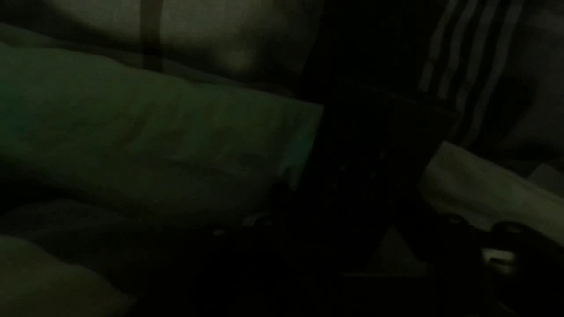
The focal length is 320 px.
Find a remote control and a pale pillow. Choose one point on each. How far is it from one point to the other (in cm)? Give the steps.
Remote control: at (375, 141), depth ≈ 12.5 cm
Pale pillow: at (176, 123), depth ≈ 15.0 cm
Gap in the image plane ≈ 8.6 cm
Depth gap = 15.0 − 12.5 = 2.5 cm
Distance = √(gap in the image plane² + depth gap²) = √(8.6² + 2.5²) = 9.0 cm
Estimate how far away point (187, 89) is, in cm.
15.2
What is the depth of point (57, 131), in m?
0.14
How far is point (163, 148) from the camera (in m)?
0.15
